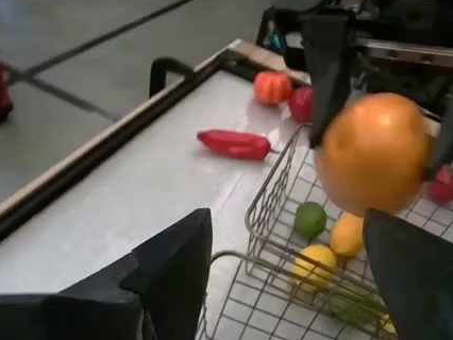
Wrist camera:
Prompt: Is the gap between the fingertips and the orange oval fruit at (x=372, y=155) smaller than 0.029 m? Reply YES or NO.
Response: NO

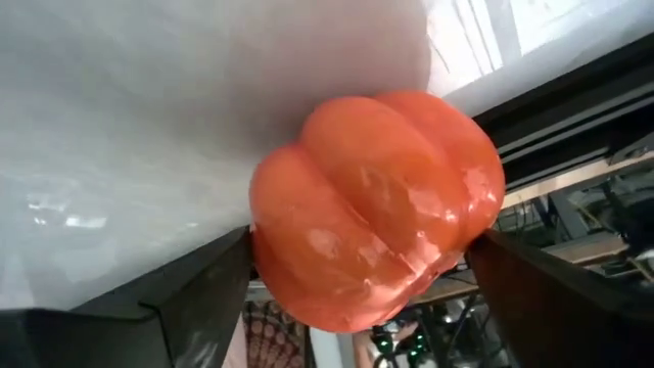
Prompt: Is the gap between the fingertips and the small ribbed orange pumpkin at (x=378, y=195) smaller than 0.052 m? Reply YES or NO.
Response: YES

